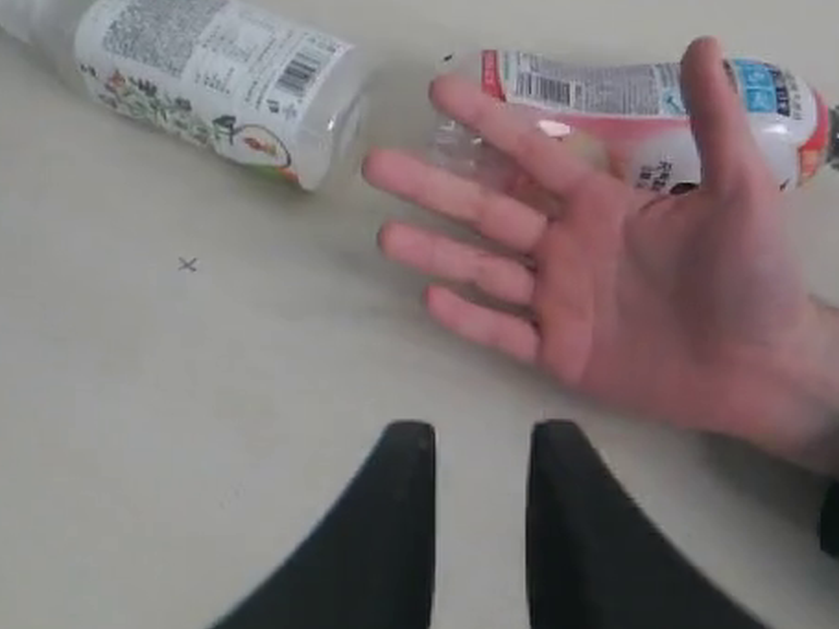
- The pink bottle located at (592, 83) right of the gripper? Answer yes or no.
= yes
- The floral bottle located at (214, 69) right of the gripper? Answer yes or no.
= no
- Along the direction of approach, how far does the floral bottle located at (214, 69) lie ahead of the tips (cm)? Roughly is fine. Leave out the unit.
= 29
